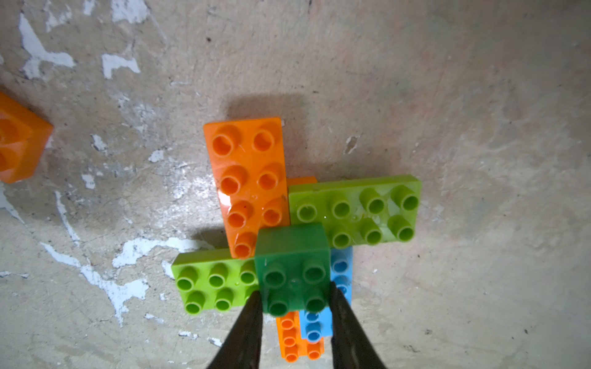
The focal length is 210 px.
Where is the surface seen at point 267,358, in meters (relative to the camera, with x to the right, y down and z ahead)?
(-0.021, 0.132, 0.168)

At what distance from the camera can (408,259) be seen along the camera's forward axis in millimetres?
139

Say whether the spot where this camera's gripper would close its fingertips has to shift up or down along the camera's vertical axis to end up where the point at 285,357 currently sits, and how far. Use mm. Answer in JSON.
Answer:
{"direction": "down", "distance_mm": 61}

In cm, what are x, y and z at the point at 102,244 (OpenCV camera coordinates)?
(-11.3, 3.3, 12.2)

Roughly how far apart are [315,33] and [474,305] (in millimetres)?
209

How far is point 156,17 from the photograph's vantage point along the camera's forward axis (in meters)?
0.086

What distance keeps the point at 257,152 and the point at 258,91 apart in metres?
0.031

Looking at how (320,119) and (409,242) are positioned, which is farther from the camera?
(409,242)

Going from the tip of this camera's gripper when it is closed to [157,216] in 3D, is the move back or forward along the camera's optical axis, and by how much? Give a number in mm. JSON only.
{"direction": "forward", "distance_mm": 23}

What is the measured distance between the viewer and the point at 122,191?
0.366 ft

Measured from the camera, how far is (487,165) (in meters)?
0.118

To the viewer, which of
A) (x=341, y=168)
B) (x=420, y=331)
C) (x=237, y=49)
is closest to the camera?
(x=237, y=49)

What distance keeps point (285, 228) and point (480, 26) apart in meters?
0.124

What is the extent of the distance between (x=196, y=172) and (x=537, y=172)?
7.69 inches

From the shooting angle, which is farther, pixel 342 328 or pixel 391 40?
pixel 391 40

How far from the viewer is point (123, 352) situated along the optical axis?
0.512ft

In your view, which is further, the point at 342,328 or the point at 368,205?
the point at 368,205

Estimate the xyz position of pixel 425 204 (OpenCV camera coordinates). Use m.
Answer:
(0.079, 0.011, 0.125)

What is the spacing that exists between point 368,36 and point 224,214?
100 millimetres

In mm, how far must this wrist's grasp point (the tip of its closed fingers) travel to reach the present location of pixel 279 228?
32

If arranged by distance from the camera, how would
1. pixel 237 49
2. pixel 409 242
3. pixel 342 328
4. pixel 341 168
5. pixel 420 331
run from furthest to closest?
1. pixel 420 331
2. pixel 409 242
3. pixel 341 168
4. pixel 237 49
5. pixel 342 328

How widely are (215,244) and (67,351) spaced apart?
14.6 cm

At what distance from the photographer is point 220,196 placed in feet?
0.304

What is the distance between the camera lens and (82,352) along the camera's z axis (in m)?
0.153

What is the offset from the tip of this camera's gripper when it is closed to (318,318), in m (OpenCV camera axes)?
(0.014, 0.024, 0.029)

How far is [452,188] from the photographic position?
0.123 metres

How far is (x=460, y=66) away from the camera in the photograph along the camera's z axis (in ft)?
0.326
